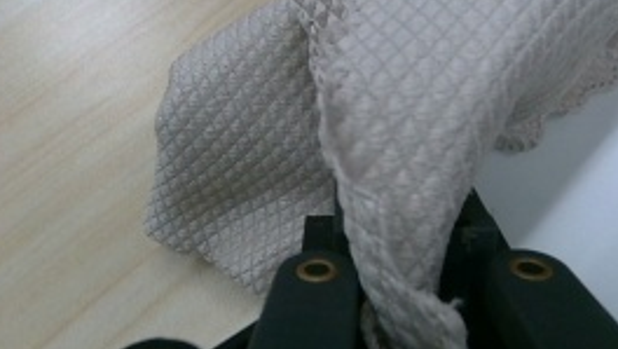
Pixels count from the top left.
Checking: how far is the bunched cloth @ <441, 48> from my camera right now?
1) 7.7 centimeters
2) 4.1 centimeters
1
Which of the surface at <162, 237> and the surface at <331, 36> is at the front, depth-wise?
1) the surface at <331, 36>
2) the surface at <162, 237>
1
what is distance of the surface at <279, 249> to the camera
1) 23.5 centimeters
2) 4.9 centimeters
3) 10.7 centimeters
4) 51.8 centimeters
3
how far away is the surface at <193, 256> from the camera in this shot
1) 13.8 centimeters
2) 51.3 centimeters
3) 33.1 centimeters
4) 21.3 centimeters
1
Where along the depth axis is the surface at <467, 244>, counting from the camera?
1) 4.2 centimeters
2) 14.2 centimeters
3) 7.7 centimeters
3
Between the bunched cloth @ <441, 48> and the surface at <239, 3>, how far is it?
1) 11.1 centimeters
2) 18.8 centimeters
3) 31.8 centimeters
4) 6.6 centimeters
1
